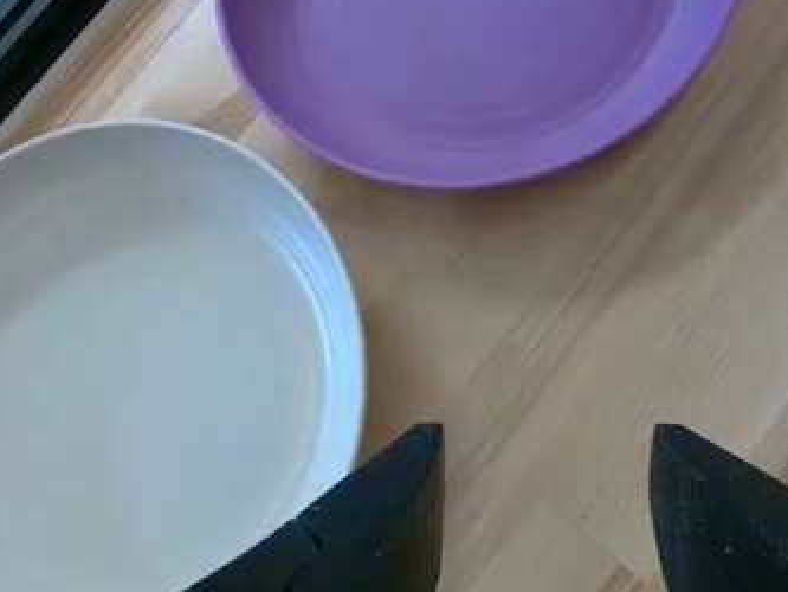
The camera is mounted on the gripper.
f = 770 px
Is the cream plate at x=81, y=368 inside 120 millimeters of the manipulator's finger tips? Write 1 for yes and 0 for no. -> 0
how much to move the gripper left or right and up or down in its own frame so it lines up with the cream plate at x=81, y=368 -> left: 165 millimeters, down: 58 millimeters
